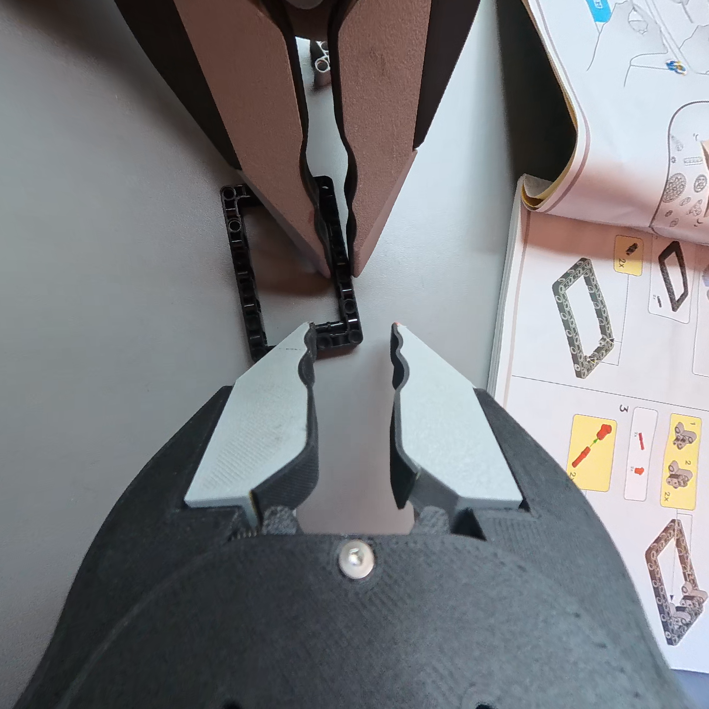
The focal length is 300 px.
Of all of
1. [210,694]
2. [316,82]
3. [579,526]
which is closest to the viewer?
[210,694]

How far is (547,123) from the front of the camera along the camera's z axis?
0.596 feet

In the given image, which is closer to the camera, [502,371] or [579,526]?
[579,526]

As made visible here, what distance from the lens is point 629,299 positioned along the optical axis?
181 mm

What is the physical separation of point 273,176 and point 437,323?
0.353 ft

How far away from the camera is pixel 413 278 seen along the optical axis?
0.545 feet

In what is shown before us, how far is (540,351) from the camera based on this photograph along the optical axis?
6.76 inches

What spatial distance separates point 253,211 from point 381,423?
0.130m

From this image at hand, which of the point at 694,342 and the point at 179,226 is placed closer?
the point at 179,226

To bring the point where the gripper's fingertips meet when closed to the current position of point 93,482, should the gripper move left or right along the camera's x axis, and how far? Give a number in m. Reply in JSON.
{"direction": "left", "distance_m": 0.120}

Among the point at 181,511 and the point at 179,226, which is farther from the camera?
the point at 179,226

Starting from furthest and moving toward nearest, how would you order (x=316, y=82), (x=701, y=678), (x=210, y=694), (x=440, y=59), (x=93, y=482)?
(x=701, y=678) > (x=316, y=82) > (x=93, y=482) > (x=440, y=59) > (x=210, y=694)

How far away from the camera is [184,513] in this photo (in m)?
0.060

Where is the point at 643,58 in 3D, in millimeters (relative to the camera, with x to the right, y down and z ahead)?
(156, -160, 161)

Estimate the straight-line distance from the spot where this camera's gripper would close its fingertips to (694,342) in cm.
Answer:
21.7

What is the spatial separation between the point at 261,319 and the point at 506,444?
0.393 ft

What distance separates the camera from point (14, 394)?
134 mm

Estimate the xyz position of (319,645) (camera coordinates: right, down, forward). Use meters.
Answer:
(-0.005, 0.040, 0.041)

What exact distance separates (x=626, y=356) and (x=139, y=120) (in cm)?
29.7

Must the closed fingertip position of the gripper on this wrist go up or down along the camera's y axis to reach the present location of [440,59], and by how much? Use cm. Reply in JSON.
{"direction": "up", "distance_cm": 7.0}

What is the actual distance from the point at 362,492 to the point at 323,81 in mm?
222

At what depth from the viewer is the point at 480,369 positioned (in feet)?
0.560

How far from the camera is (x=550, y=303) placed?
17.4 cm

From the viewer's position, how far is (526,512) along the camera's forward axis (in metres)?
0.061

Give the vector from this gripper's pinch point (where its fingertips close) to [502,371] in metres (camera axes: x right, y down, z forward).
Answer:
(0.084, 0.023, 0.015)

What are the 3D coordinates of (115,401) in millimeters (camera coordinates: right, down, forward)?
(-113, 22, 140)

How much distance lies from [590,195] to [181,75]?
0.577 ft
